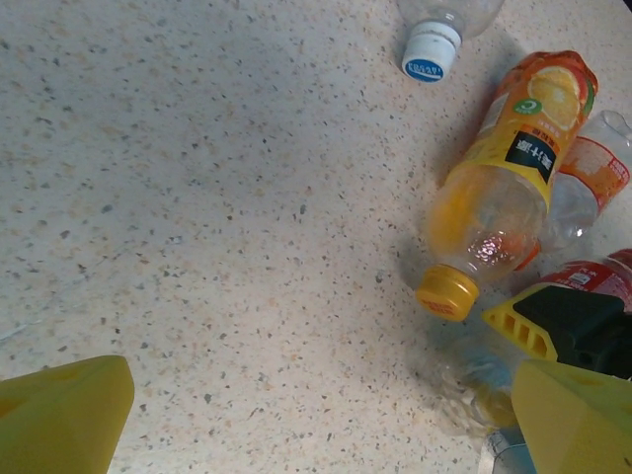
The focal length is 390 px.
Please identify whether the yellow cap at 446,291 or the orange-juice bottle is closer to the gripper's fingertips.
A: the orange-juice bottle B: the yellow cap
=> B
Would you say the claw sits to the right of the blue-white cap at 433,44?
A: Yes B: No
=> B
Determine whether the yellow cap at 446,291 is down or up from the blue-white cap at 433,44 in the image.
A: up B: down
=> B
